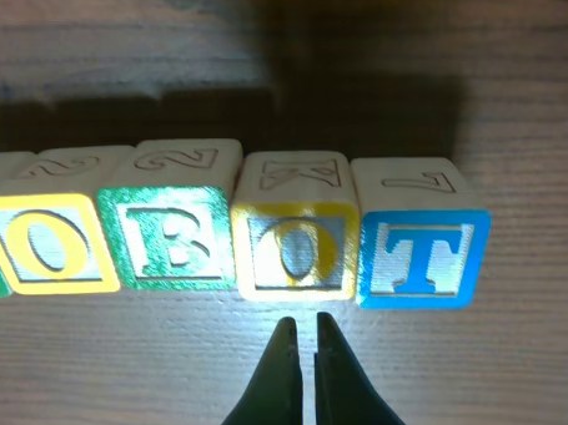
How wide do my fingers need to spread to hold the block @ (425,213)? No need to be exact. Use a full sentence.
To fit around the block @ (425,213), the fingers should spread 0.03m.
